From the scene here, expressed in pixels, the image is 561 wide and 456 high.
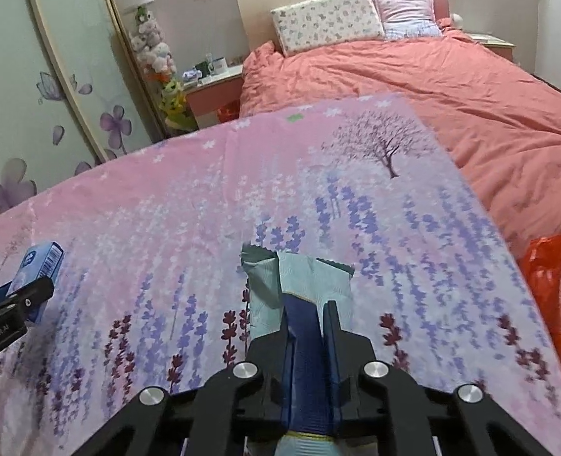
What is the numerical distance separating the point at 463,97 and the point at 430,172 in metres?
0.925

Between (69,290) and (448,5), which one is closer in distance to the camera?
(69,290)

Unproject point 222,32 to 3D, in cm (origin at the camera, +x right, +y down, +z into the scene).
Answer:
(-43.4, -135.8, 179.6)

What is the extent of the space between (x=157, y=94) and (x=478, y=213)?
2.304 m

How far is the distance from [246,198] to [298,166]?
0.059 metres

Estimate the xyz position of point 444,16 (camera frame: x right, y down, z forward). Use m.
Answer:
(1.115, -1.533, 1.558)

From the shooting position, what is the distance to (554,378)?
3.84 inches

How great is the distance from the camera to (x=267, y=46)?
5.530 feet

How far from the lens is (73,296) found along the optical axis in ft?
0.772

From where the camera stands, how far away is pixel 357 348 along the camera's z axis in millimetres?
90

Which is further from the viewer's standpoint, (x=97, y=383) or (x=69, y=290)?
(x=69, y=290)

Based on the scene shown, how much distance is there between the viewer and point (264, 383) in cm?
7.7

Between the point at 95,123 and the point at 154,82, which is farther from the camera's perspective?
the point at 154,82

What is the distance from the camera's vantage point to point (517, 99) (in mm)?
802

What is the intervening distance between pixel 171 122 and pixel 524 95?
216.1cm

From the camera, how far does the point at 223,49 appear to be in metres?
1.880

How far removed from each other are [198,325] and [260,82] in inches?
54.34

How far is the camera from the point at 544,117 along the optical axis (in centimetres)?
68.5

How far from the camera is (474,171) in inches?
23.19

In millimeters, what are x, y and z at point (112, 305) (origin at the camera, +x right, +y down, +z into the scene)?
(-138, 61, 216)

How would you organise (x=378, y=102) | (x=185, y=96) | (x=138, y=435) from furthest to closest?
(x=185, y=96), (x=378, y=102), (x=138, y=435)

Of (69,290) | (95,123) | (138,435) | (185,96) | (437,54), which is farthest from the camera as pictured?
(185,96)

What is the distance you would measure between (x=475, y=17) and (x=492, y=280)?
2626 mm
